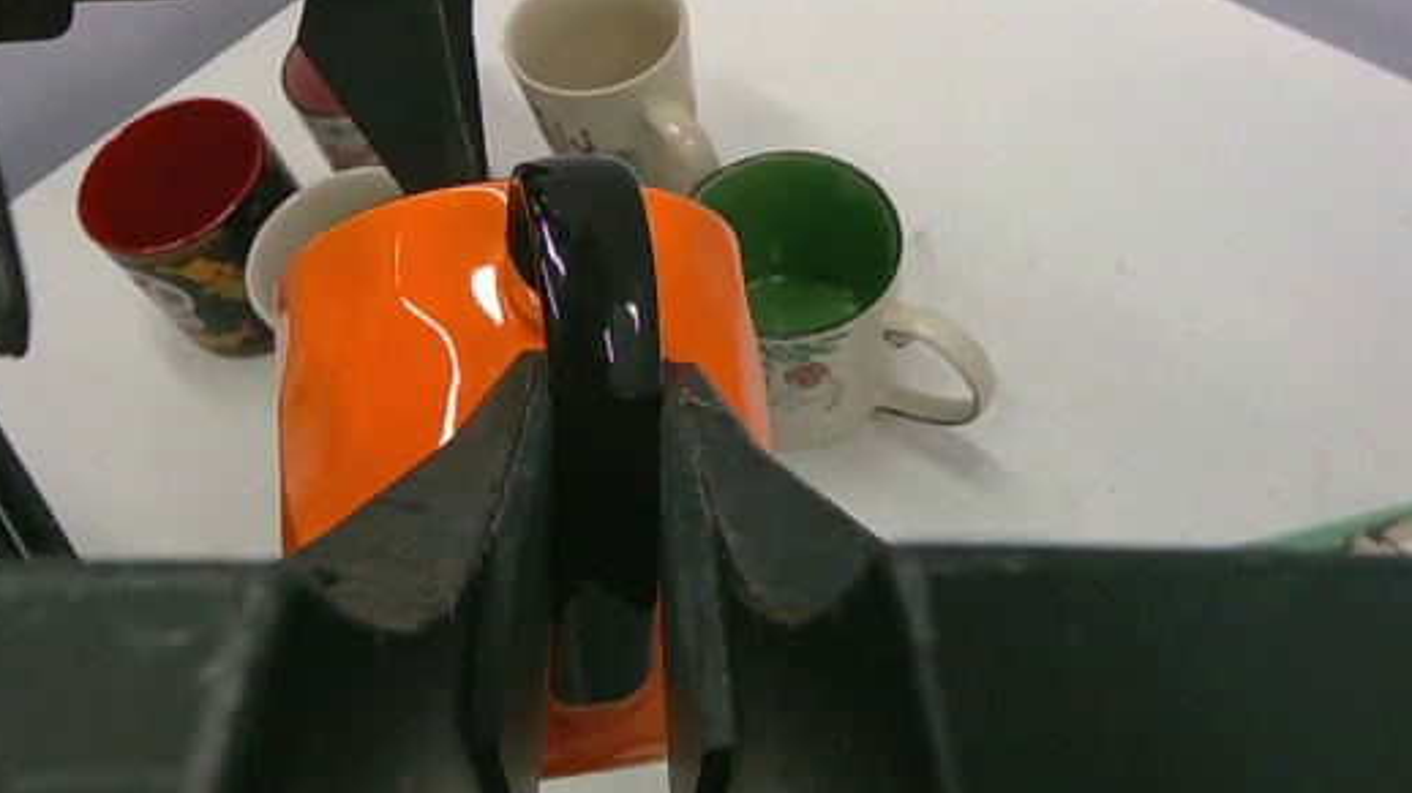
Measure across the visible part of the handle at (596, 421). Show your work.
Actual size ≈ 7.1 cm
Edge pixels: (575, 156), (620, 702)
Size in the image = √((620 - 575)² + (702 - 156)²) = 548 px
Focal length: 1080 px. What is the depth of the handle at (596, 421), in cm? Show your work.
Distance from the camera = focal length × actual size / size in the image = 1080 × 7.1 / 548 = 14.0 cm
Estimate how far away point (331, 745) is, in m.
0.042
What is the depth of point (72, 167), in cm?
74.2
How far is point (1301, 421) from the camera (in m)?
0.498
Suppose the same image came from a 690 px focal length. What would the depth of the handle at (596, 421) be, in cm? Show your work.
Distance from the camera = focal length × actual size / size in the image = 690 × 7.1 / 548 = 8.9 cm
